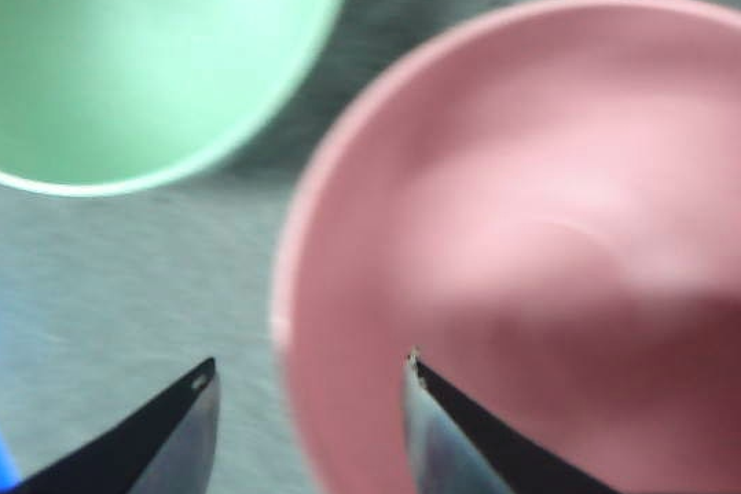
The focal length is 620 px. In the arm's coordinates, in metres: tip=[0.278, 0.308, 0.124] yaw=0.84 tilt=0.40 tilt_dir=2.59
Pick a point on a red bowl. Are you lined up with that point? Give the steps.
Red bowl: pixel (521, 284)
Spot straight below the gripper: (326, 368)
Error right in the image ~ 0.064 m
Error up in the image ~ 0.021 m
Image right, in the arm's axes = (cos(yaw), sin(yaw)) = (cos(0.84), sin(0.84)) = (0.667, 0.745)
Image up, in the arm's axes = (-sin(yaw), cos(yaw)) = (-0.745, 0.667)
Move = error right * image right + error up * image up = 0.064 * (0.667, 0.745) + 0.021 * (-0.745, 0.667) = (0.027, 0.062) m
New position = tip + move = (0.278, 0.308) + (0.027, 0.062) = (0.305, 0.370) m
Length of the move = sqrt(0.027**2 + 0.062**2) = 0.068 m
Lined up (within 0.02 m)? 0.068 >= 0.02, so no
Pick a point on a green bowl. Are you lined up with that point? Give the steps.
Green bowl: pixel (96, 50)
Spot straight below the gripper: (326, 368)
Error right in the image ~ -0.093 m
Error up in the image ~ 0.108 m
Image right, in the arm's axes = (cos(yaw), sin(yaw)) = (cos(0.84), sin(0.84)) = (0.667, 0.745)
Image up, in the arm's axes = (-sin(yaw), cos(yaw)) = (-0.745, 0.667)
Move = error right * image right + error up * image up = -0.093 * (0.667, 0.745) + 0.108 * (-0.745, 0.667) = (-0.142, 0.003) m
New position = tip + move = (0.278, 0.308) + (-0.142, 0.003) = (0.136, 0.311) m
Length of the move = sqrt((-0.142)**2 + 0.003**2) = 0.142 m
Lined up (within 0.02 m)? 0.142 >= 0.02, so no
